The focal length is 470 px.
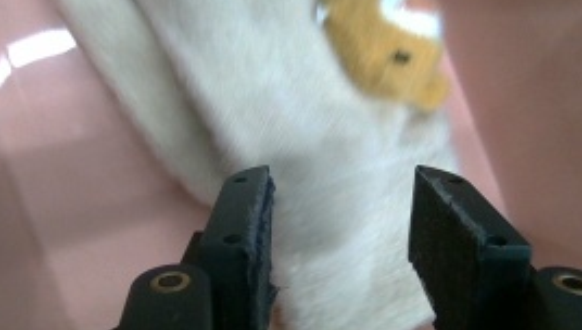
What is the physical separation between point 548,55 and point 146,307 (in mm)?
165

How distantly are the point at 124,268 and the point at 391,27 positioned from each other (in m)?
0.112

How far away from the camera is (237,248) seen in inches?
2.81

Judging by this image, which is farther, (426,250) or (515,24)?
(515,24)

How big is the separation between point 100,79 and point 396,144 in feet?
0.326

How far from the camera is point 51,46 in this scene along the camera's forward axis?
0.508 feet

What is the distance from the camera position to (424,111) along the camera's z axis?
0.145 meters

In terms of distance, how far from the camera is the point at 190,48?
10.8cm

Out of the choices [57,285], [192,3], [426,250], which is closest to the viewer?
[426,250]

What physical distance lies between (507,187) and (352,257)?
0.413 ft

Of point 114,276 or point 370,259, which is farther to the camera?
point 114,276

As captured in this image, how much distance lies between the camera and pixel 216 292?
0.073 metres

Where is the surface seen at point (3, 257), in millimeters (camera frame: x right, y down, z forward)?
(-87, 28, 144)

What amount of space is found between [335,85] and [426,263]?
50 millimetres

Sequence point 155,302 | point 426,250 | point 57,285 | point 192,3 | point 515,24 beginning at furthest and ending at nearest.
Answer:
1. point 515,24
2. point 57,285
3. point 192,3
4. point 426,250
5. point 155,302

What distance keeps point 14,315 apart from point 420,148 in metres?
0.132

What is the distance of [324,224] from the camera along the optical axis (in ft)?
0.346

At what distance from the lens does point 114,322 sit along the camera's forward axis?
5.98 inches

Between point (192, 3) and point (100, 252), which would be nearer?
point (192, 3)

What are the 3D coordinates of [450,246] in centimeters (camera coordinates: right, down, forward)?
(2.8, 1.4, 8.1)

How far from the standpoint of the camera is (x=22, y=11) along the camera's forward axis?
0.153 metres

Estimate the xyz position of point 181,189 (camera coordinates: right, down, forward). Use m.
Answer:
(-0.038, 0.009, 0.164)

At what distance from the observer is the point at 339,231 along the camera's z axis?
106 mm
